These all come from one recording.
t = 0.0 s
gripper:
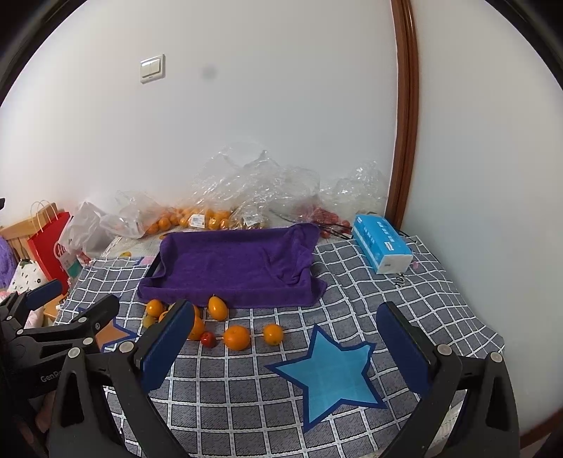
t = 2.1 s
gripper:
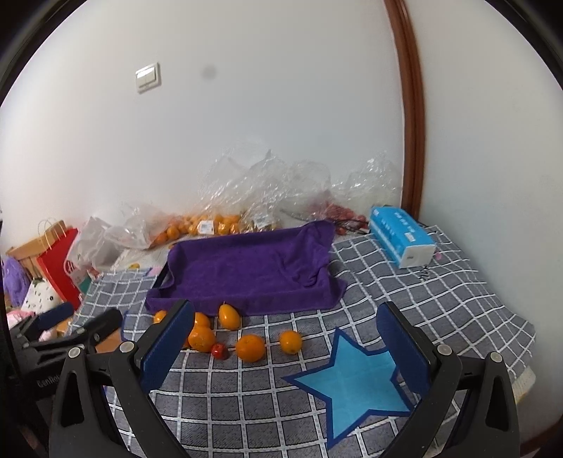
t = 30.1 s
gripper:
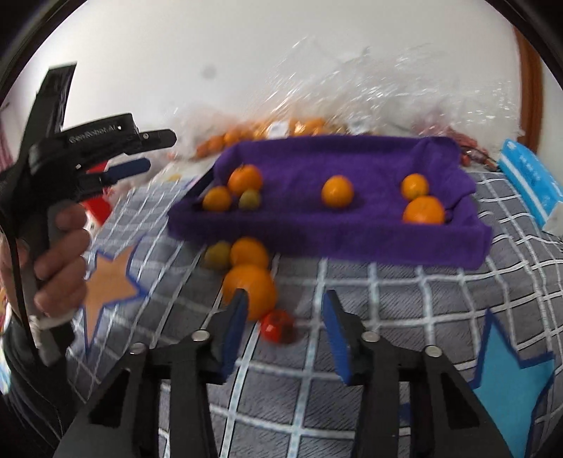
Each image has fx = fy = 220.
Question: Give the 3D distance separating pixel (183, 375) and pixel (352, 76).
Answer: About 46.9 cm.

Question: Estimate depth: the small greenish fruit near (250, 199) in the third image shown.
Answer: It's roughly 24.0 cm from the lens.

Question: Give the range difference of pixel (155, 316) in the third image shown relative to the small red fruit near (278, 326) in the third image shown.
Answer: 3.1 cm more distance.

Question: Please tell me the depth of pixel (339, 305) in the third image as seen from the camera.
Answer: Its depth is about 9.9 cm.

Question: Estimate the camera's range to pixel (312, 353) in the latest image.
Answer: Somewhere near 13.0 cm.

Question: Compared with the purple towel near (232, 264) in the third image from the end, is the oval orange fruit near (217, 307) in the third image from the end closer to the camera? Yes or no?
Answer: yes

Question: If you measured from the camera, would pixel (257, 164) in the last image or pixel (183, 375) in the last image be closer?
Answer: I'd say pixel (183, 375) in the last image.

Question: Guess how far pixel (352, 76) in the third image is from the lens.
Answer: 31.4 cm from the camera.

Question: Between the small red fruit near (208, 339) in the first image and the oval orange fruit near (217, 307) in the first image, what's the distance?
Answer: Around 5.8 cm.

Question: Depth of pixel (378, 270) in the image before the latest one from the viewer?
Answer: Approximately 37.6 cm.

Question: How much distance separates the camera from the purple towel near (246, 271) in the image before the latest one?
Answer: 43.0 cm, roughly.

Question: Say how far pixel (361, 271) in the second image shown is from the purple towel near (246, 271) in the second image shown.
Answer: Approximately 22.6 cm.

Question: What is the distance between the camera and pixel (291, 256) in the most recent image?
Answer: I'd estimate 19.6 cm.

